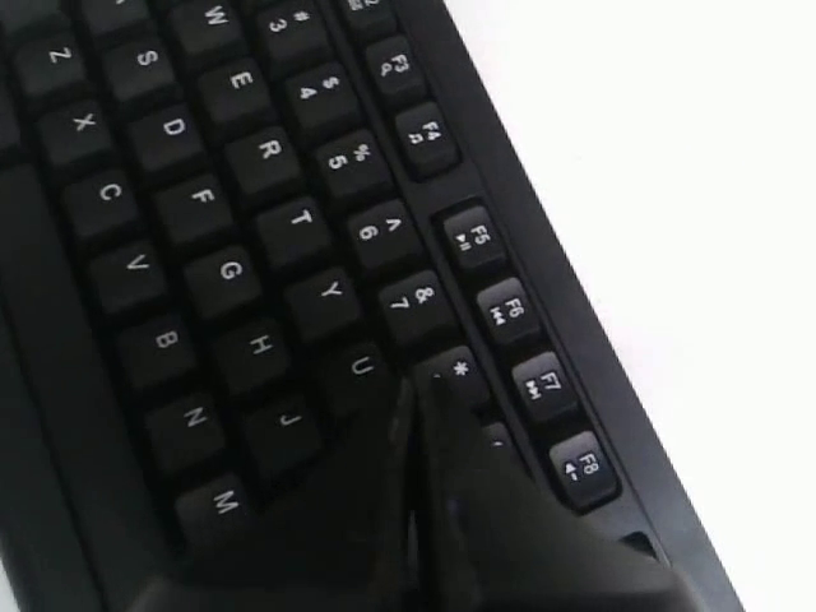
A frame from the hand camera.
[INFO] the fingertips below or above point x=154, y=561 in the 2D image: above
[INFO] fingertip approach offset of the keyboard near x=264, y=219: 4.1 cm
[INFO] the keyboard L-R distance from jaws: left: 3.4 cm
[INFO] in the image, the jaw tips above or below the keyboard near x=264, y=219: below
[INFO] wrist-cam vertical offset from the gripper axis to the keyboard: up: 3.6 cm
